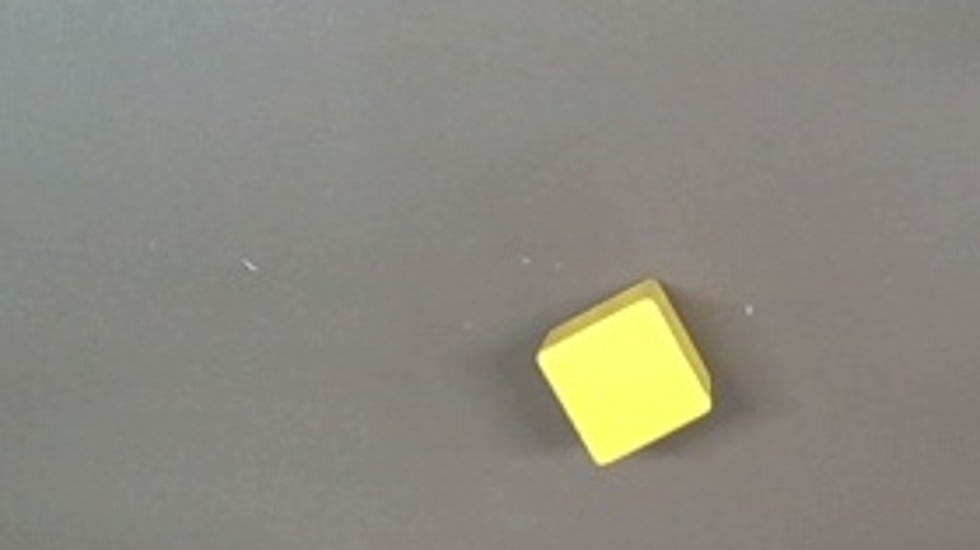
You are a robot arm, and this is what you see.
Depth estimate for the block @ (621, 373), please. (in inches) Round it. about 20 in
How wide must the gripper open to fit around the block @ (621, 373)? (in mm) about 54 mm
